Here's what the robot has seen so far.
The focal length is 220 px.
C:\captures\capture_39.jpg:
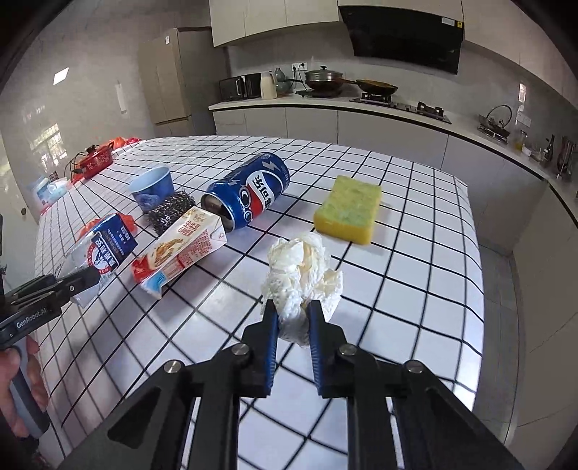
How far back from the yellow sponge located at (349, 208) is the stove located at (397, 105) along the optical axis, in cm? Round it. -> 98 centimeters
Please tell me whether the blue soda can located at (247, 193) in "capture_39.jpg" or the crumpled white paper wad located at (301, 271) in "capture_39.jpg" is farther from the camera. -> the blue soda can
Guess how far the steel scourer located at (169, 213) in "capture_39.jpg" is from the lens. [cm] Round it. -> 24 centimeters
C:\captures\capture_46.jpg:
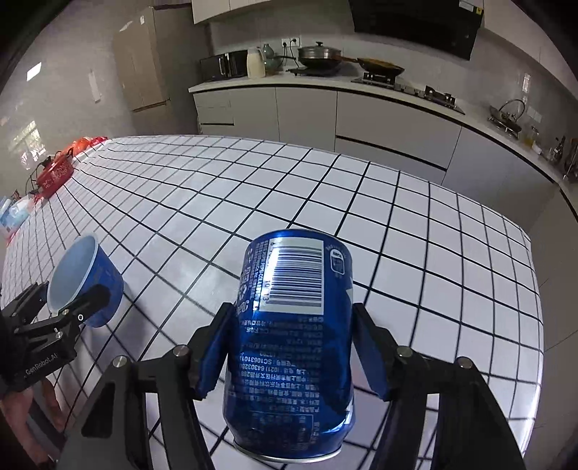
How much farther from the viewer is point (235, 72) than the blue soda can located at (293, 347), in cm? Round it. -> 124 centimeters
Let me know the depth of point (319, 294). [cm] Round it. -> 9 centimeters
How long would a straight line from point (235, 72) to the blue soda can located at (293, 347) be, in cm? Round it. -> 196 centimeters
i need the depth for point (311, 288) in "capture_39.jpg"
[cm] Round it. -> 12 centimeters
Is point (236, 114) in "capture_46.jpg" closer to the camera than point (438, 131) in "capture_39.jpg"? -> no
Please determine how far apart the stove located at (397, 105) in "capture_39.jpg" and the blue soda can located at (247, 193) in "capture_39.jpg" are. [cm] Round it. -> 161 centimeters
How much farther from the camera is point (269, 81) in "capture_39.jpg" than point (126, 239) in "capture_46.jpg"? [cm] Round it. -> 118 centimeters
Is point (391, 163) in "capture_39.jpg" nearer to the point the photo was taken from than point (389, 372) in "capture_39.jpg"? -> no
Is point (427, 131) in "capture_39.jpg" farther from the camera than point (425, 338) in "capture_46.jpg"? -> yes
